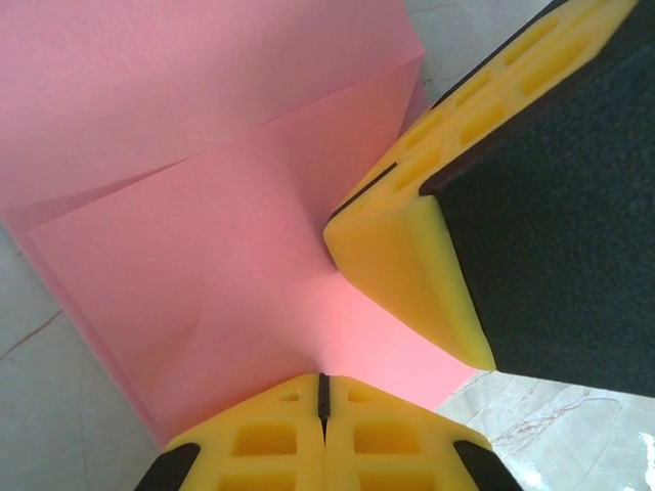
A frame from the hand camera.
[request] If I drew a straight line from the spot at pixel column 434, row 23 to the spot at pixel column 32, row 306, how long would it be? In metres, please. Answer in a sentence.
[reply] My estimate is 0.110 meters.
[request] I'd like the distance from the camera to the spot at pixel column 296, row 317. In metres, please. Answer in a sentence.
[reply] Its depth is about 0.091 meters.
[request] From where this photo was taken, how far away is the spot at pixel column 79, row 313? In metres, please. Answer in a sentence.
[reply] It's 0.069 meters away.
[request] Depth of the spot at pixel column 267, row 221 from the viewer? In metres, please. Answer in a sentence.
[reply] I'd estimate 0.085 meters.
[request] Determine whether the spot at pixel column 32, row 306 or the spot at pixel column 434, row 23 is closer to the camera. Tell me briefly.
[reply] Closer: the spot at pixel column 32, row 306
